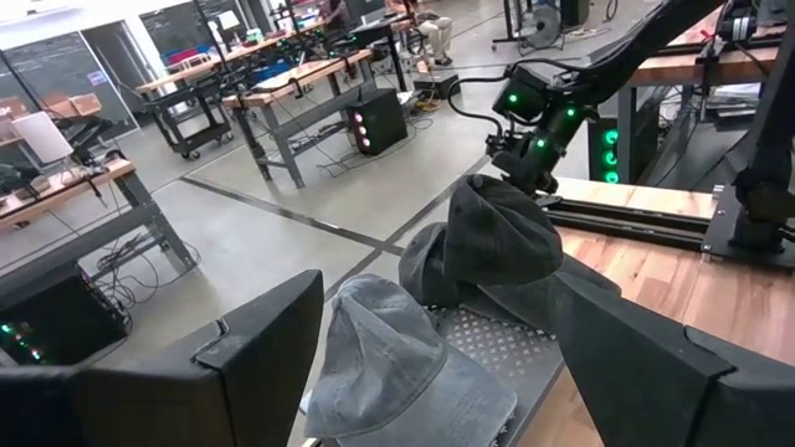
1. If the gripper moves 300 millimetres in the direction it points, is it still short of the hat at pixel (404, 392), or not? (yes/no)
No
2. You're looking through the wrist camera. How would you move to aim straight at the hat at pixel (404, 392) (mm)? Positive means right and up.
(-7, -217)
